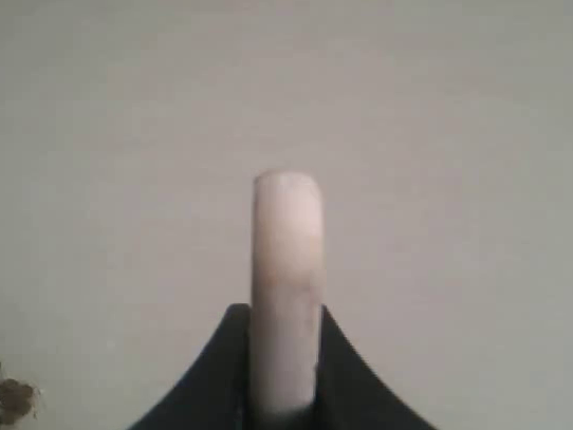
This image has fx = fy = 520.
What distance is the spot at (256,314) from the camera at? 85 millimeters.
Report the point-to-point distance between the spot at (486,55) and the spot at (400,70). 64 millimeters.
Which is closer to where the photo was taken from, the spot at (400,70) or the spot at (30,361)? The spot at (30,361).
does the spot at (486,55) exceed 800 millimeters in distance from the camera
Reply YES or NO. NO.
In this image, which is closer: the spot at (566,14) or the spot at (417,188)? The spot at (417,188).
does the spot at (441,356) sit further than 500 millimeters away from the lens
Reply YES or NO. NO.
